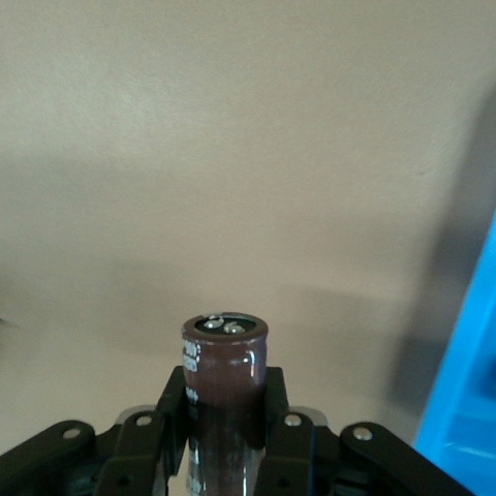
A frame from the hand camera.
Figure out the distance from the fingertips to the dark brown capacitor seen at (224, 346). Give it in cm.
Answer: 5.2 cm
